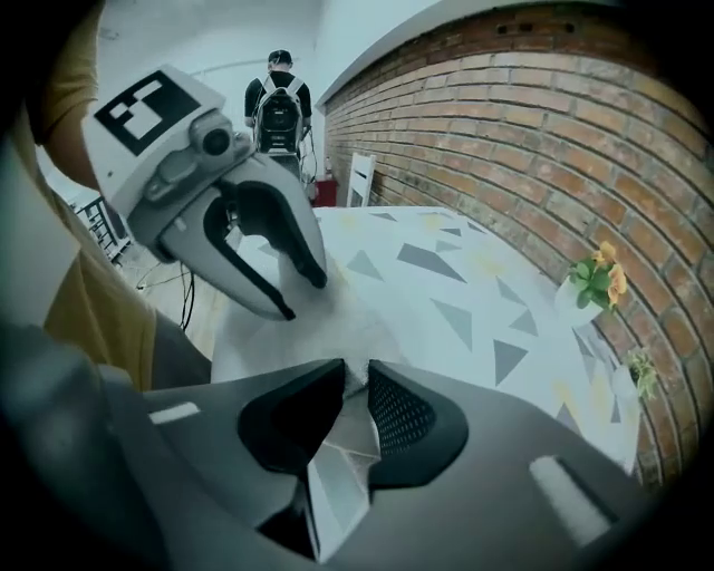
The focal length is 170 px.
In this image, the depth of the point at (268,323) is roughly 158 mm.
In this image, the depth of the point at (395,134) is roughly 660 mm.
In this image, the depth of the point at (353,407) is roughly 114 mm.
